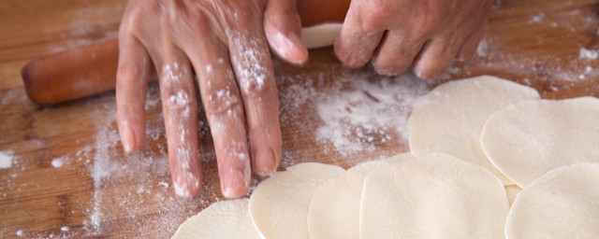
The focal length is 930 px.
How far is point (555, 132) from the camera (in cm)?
49.6
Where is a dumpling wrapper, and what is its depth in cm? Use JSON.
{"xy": [461, 117], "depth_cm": 51.3}
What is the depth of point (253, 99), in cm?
49.3
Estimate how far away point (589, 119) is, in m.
0.503
